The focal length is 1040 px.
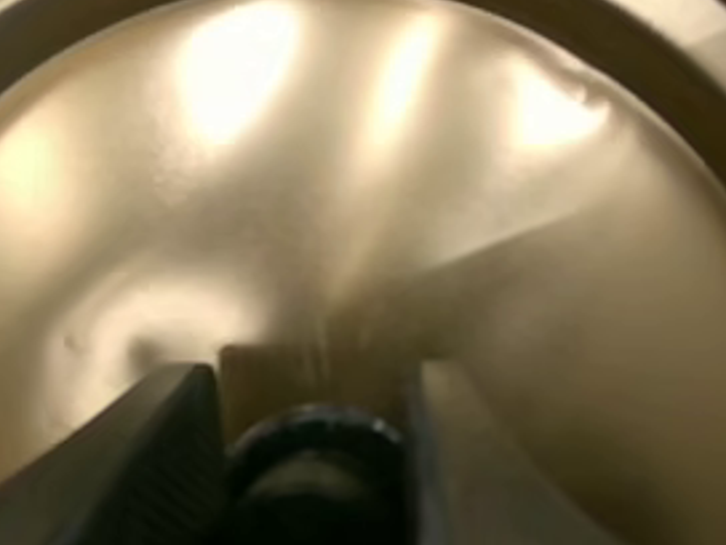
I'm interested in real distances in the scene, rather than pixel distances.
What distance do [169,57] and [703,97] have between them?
78mm

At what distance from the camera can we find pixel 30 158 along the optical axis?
0.509ft

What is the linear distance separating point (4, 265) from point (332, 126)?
5.2 centimetres

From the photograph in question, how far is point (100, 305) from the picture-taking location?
154 millimetres

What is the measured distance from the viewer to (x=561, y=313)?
14.9cm

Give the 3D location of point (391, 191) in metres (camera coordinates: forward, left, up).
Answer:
(0.150, -0.004, 0.012)

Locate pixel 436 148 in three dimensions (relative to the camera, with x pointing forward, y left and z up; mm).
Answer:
(150, -11, 18)

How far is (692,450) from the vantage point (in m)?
0.149

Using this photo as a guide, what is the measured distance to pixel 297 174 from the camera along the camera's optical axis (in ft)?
0.496

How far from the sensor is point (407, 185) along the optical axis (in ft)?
0.493

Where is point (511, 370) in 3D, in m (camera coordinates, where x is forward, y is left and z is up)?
(0.149, -0.021, -0.013)

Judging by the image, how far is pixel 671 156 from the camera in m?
0.149

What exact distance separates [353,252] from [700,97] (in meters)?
0.054

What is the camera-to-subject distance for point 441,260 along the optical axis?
5.90 inches

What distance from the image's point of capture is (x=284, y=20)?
15.2cm

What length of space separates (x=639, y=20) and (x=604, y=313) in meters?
0.042
